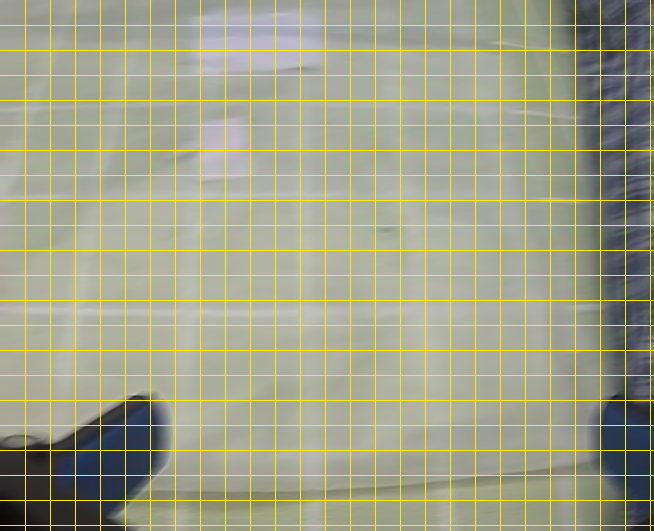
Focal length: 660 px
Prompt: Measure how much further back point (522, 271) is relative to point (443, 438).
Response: around 3.4 cm

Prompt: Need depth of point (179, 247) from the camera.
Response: around 22.1 cm

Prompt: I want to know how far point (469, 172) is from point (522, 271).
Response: around 4.6 cm

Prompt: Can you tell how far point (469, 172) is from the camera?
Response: around 24.7 cm

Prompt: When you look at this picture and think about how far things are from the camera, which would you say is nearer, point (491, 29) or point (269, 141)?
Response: point (269, 141)

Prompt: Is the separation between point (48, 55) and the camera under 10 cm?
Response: no

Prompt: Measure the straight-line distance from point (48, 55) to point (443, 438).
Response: around 23.2 cm

